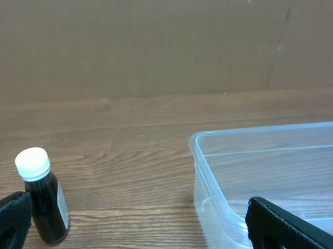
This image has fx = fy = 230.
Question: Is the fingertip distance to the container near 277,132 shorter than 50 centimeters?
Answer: Yes

